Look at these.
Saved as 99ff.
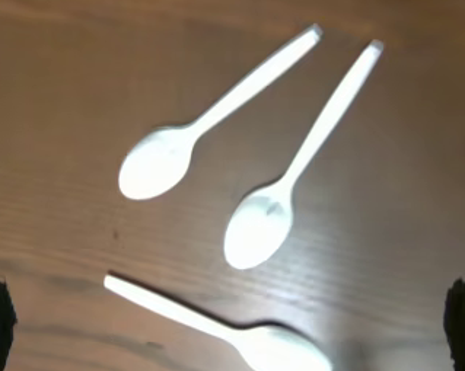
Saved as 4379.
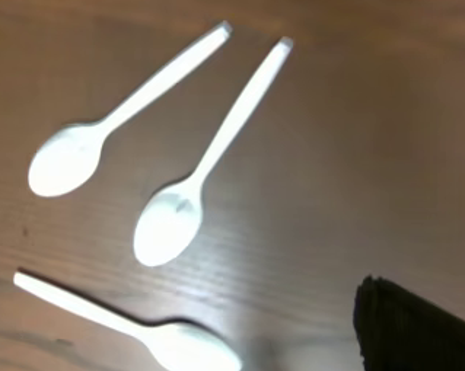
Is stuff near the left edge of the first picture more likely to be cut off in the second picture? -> Yes.
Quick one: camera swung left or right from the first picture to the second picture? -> Right.
